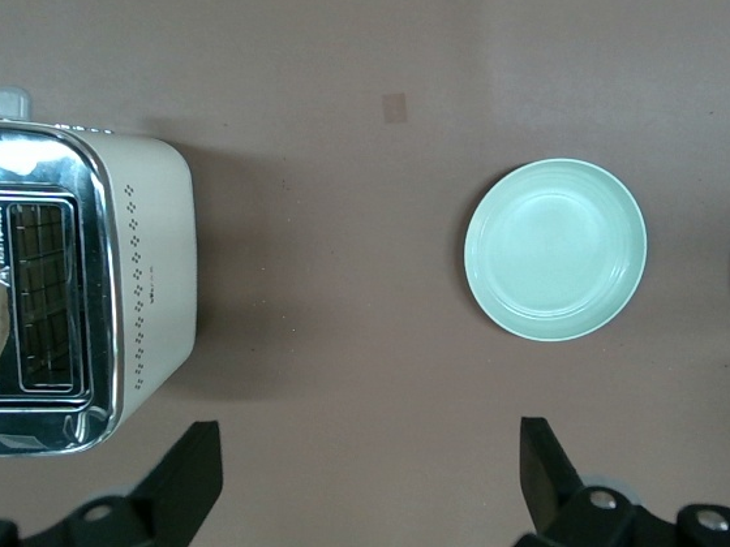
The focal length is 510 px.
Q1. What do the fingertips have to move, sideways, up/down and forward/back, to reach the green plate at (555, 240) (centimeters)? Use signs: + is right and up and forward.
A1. (17.4, 2.8, 39.4)

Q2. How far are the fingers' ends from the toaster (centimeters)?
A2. 29.3

